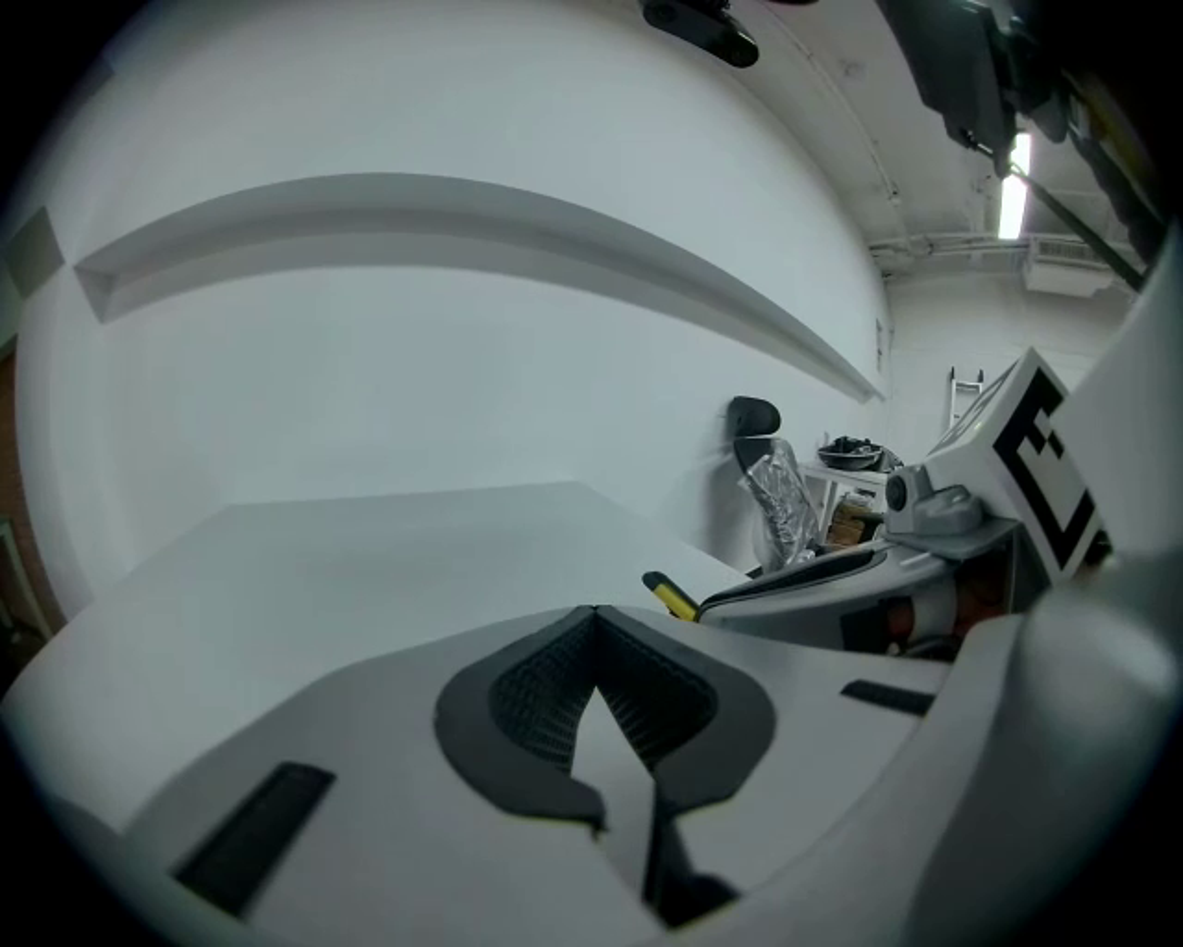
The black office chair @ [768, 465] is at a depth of 39.6 in.
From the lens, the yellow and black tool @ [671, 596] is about 5.2 in away.
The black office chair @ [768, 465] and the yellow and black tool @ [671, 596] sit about 43.3 in from each other.
